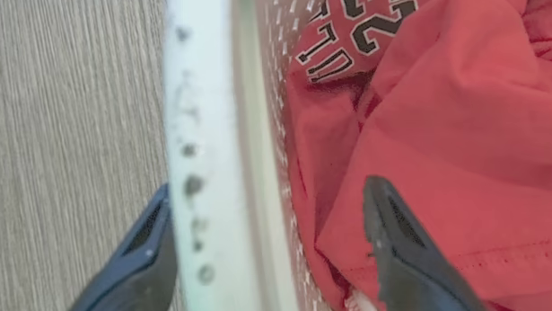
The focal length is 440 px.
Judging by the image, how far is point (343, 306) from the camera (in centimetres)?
18.8

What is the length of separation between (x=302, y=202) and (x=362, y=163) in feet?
0.126

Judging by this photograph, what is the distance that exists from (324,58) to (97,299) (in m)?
0.138

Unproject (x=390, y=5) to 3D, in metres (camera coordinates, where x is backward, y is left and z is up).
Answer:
(-0.176, -0.047, 0.062)

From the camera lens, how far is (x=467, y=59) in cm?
13.3

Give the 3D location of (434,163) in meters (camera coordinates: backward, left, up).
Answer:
(-0.153, -0.056, -0.002)

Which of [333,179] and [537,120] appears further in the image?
[333,179]

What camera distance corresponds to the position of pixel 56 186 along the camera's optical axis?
22.7 cm

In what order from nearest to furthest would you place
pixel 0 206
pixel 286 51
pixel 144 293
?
pixel 144 293
pixel 286 51
pixel 0 206

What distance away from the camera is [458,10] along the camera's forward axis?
13.3cm

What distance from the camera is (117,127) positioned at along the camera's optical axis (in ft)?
0.754

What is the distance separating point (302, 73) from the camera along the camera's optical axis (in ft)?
0.608

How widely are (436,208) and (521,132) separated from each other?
0.038m

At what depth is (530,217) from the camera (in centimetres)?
15.4

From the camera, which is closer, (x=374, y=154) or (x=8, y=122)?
(x=374, y=154)

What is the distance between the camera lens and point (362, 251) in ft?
0.557

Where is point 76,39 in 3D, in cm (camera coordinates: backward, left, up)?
(-23.3, 10.6, 6.2)

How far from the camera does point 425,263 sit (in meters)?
0.080

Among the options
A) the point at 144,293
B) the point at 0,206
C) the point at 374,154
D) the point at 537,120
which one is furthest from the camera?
the point at 0,206

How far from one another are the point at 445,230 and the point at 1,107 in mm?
221

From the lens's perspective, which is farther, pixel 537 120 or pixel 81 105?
pixel 81 105

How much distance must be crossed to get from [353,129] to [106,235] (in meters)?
0.136

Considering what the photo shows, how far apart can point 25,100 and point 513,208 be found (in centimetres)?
23.3
